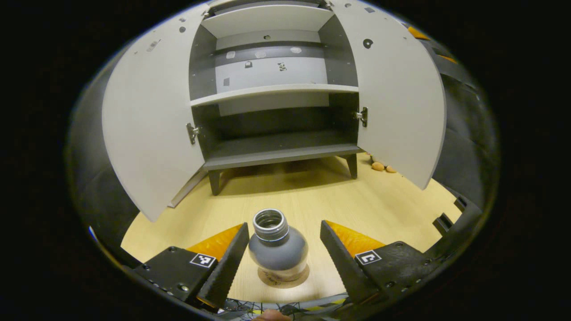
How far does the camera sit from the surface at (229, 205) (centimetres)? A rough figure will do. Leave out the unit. 36
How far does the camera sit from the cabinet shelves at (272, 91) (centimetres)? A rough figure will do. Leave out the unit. 29
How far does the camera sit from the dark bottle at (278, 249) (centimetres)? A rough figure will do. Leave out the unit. 11
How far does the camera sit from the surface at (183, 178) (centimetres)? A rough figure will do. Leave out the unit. 25
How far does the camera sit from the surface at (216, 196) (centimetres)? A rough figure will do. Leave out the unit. 40
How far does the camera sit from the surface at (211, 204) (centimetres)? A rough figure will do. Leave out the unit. 37
